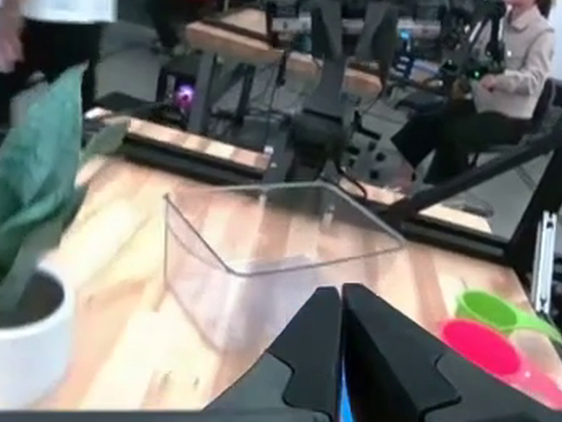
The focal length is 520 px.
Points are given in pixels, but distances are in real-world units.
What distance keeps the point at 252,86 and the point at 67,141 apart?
127.01 inches

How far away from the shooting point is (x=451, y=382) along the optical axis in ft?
0.21

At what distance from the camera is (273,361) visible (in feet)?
0.23

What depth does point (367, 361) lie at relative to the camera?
0.08 metres

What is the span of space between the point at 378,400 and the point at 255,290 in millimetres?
391

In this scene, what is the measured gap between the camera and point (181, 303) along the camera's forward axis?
1.794ft

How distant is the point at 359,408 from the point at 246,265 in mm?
556

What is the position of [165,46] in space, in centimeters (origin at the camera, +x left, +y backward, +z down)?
(98.0, -447.5, -139.9)

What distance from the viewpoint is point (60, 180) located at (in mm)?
354

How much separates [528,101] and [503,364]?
2290 mm

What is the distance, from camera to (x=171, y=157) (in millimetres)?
843

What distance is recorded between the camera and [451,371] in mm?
67

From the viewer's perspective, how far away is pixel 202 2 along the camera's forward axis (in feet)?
14.03

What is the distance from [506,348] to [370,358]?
0.51 metres

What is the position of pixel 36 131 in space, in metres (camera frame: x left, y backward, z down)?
(0.169, -0.364, -0.055)

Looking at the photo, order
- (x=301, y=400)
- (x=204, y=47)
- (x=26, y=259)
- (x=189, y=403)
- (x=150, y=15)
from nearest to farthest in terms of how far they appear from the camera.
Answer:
(x=301, y=400) → (x=26, y=259) → (x=189, y=403) → (x=204, y=47) → (x=150, y=15)

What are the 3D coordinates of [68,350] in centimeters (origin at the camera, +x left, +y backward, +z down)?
(17.3, -42.5, 11.3)

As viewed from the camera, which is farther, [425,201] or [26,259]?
[425,201]

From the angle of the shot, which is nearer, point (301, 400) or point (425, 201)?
point (301, 400)

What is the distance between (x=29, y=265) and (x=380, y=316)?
331 mm

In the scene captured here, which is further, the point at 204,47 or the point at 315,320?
the point at 204,47

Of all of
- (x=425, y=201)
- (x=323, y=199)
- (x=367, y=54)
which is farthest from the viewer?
(x=425, y=201)

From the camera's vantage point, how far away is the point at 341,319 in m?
0.09
